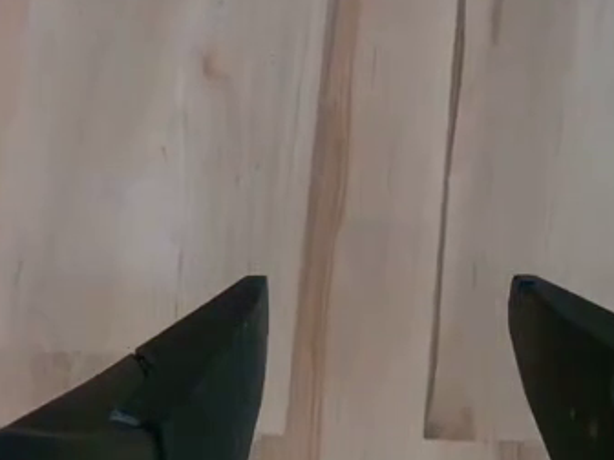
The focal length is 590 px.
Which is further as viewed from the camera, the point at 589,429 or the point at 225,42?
the point at 225,42

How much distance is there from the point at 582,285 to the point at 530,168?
43 mm

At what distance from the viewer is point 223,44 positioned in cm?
18.2

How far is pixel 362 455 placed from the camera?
0.182 metres

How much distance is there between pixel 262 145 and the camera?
18.2 centimetres

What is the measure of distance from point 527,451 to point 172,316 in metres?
0.120

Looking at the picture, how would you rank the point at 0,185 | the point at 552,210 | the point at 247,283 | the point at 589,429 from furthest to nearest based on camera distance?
the point at 552,210, the point at 0,185, the point at 247,283, the point at 589,429

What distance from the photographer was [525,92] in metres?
0.195

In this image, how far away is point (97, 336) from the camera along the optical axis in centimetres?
17.4

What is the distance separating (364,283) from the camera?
18.5 centimetres

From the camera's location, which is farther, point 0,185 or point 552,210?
point 552,210

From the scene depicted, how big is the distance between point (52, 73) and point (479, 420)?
0.167 m

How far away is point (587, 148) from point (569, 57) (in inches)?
1.28

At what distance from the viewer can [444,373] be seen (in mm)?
187

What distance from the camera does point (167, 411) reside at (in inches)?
2.46

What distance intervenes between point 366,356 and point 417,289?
0.026 m

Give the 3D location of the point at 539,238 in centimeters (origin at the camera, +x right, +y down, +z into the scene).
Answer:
(7.8, 0.3, 19.3)

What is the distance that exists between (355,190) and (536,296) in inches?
3.68

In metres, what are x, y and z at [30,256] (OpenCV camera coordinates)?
(-0.077, 0.007, 0.172)

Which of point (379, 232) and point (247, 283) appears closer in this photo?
point (247, 283)

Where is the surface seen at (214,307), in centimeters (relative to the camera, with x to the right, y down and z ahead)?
(-1.4, 1.2, 9.2)

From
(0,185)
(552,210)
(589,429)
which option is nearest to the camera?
(589,429)

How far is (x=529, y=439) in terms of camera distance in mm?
189
